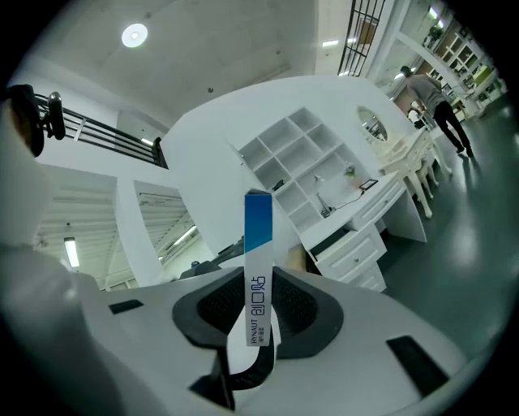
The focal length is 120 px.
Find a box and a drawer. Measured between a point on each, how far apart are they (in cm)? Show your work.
Box: pixel (258, 261), depth ≈ 9.2 cm
Drawer: pixel (350, 241), depth ≈ 51.9 cm
Gap across the image ≈ 48.6 cm
Depth gap = 51.9 - 9.2 = 42.7 cm
Total distance = √(gap across the image² + depth gap²) = √(48.6² + 42.7²) = 64.7 cm
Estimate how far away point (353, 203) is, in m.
0.89
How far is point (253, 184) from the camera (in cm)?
148.9
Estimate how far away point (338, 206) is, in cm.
112.5
